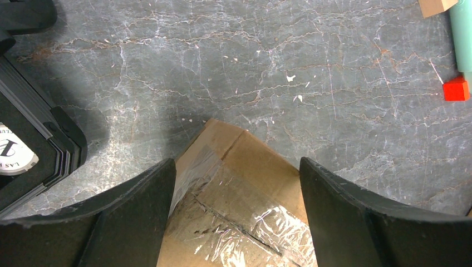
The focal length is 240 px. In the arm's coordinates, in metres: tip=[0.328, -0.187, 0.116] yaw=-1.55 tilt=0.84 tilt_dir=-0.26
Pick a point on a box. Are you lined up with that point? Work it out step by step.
Box: pixel (238, 222)
Spot straight below the gripper: (236, 164)
Error right in the picture: about -0.004 m
Error up in the picture: about -0.031 m
Picture right, in the arm's axes = (cos(yaw), sin(yaw)) = (cos(-1.55), sin(-1.55)) = (0.021, -1.000)
Picture up, in the arm's axes = (-sin(yaw), cos(yaw)) = (1.000, 0.021)
Move = error right * picture right + error up * picture up = -0.004 * (0.021, -1.000) + (-0.031) * (1.000, 0.021) = (-0.031, 0.003) m
New position = tip + move = (0.328, -0.187) + (-0.031, 0.003) = (0.297, -0.184) m
Length of the move = sqrt((-0.031)^2 + 0.003^2) = 0.031 m
Lined up (within 0.02 m)? 0.031 >= 0.02, so no
